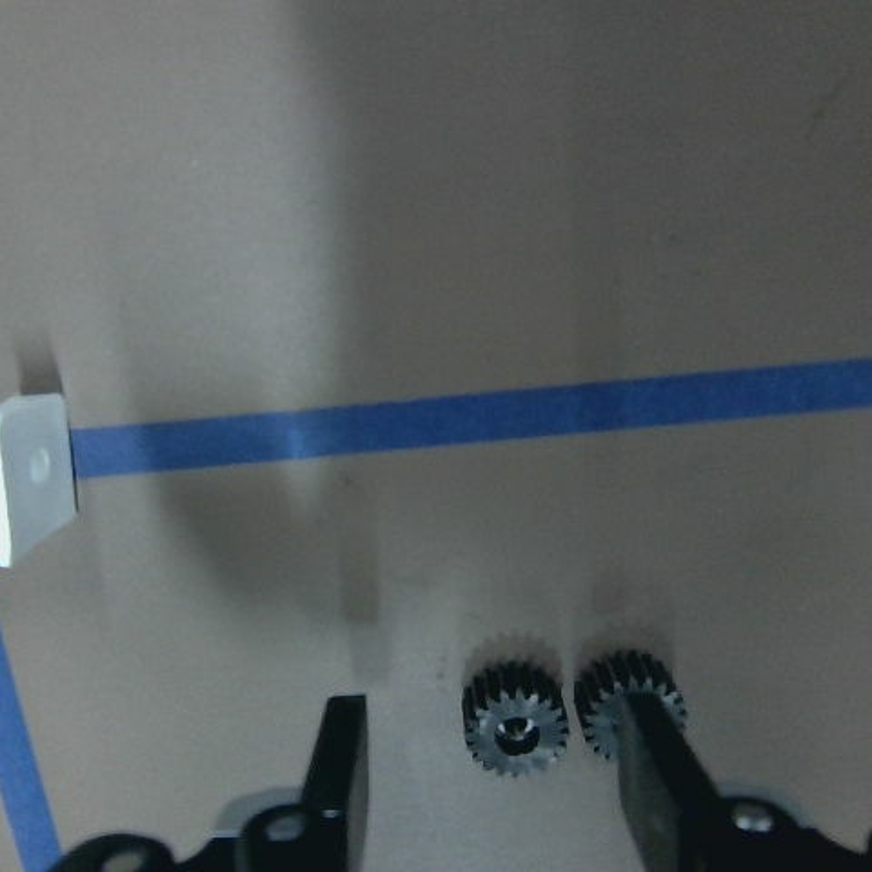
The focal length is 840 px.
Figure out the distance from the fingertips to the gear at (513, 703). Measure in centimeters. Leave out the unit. 1.6
